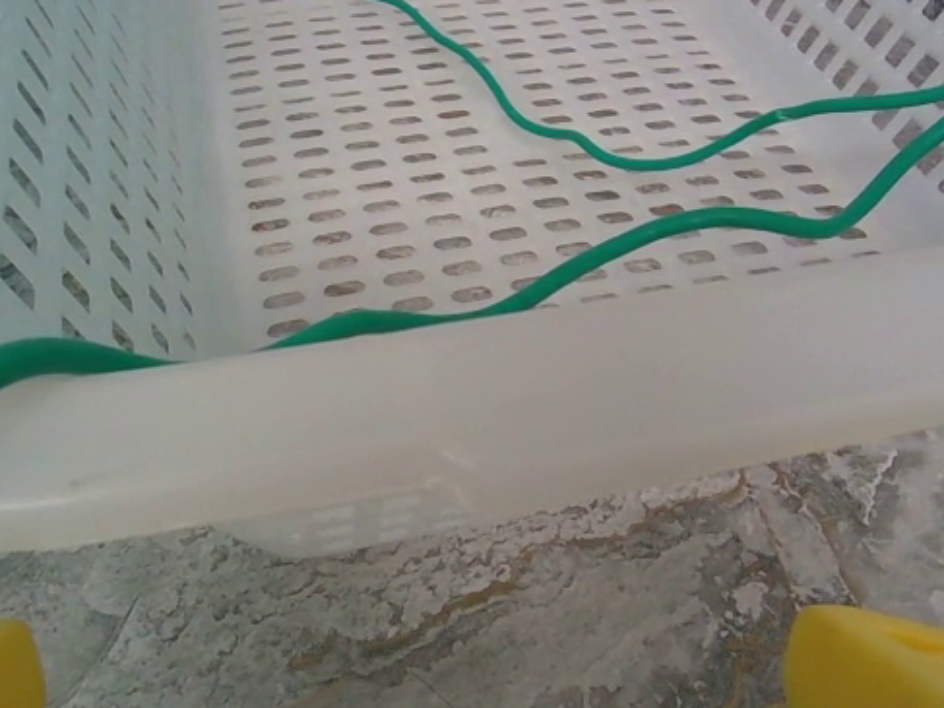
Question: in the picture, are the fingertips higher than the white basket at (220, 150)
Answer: no

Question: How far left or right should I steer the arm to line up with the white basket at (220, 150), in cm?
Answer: 5.7 centimeters to the left

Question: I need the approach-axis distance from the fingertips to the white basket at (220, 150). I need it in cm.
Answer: 16.5 centimeters

